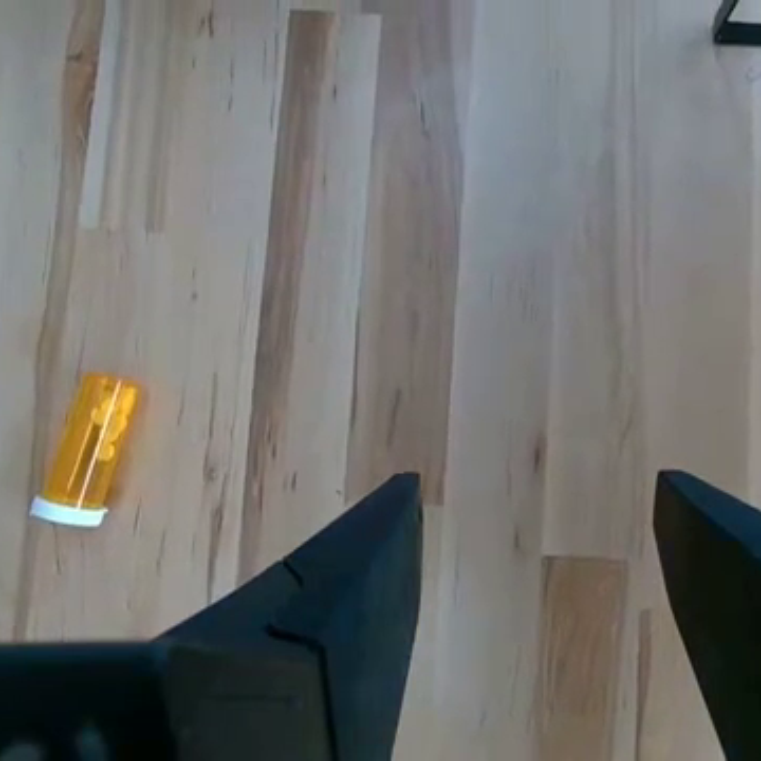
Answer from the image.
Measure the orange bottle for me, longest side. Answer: 0.063m
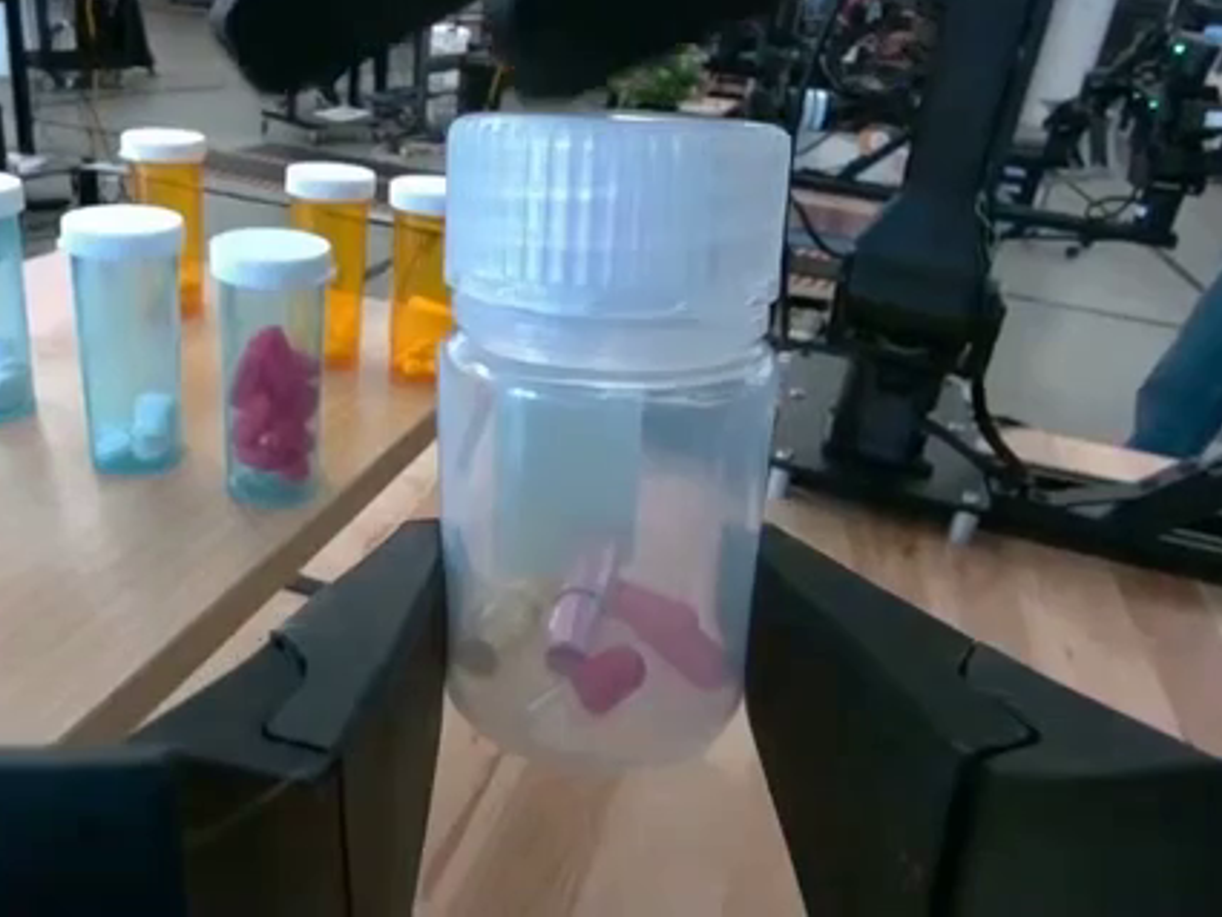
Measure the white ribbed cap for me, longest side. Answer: 0.031m
